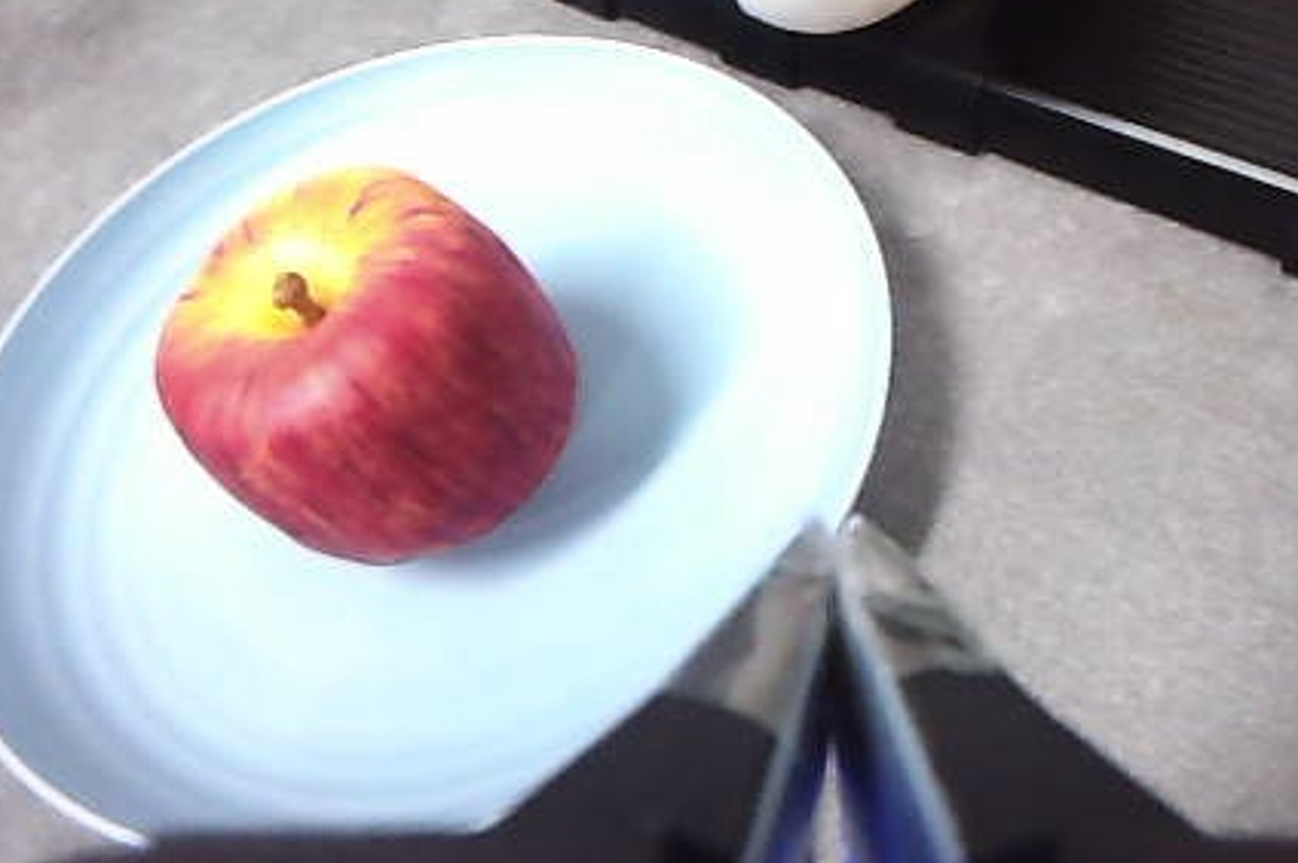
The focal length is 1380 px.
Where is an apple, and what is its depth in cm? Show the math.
Position in the image: (365, 362)
Edge pixels: (230, 231), (509, 510)
Size in the image = √((509 - 230)² + (510 - 231)²) = 395 px
Actual size ≈ 7.2 cm
Distance from the camera = focal length · actual size / size in the image = 1380 · 7.2 / 395 = 25.2 cm
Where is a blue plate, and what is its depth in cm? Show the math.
Position in the image: (160, 662)
Edge pixels: (7, 761), (783, 114)
Size in the image = √((783 - 7)² + (761 - 114)²) = 1010 px
Actual size ≈ 19.8 cm
Distance from the camera = focal length · actual size / size in the image = 1380 · 19.8 / 1010 = 27.1 cm
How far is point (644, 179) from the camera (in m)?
0.338
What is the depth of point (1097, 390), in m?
0.294
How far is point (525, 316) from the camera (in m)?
0.259
